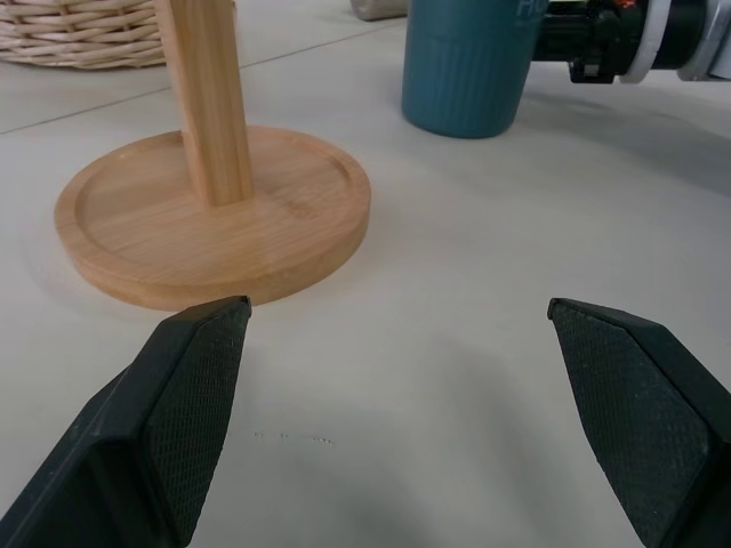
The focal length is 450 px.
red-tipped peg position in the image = not in the image
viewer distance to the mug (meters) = 0.25
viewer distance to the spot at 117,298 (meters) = 0.16
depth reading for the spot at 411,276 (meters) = 0.18
